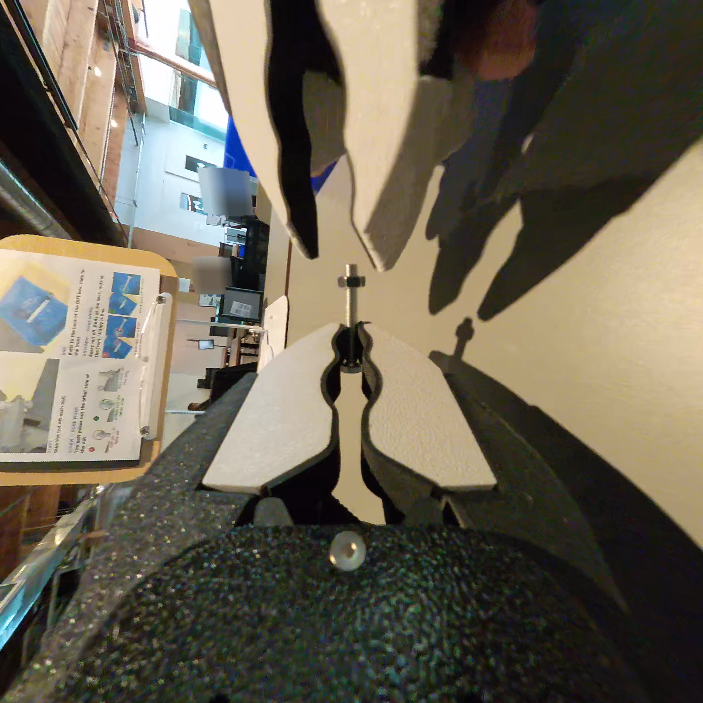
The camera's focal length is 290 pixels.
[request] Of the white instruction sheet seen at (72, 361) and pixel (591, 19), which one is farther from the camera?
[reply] the white instruction sheet seen at (72, 361)
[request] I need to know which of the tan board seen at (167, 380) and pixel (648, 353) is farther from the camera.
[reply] the tan board seen at (167, 380)
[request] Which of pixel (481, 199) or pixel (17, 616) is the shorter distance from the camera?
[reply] pixel (481, 199)
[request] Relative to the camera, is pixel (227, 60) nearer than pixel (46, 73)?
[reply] yes
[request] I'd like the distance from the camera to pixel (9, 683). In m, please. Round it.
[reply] 4.09 meters
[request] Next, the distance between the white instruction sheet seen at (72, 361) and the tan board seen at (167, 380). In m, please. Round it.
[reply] 0.12 meters
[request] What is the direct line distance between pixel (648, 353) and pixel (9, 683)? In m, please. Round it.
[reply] 7.78 meters
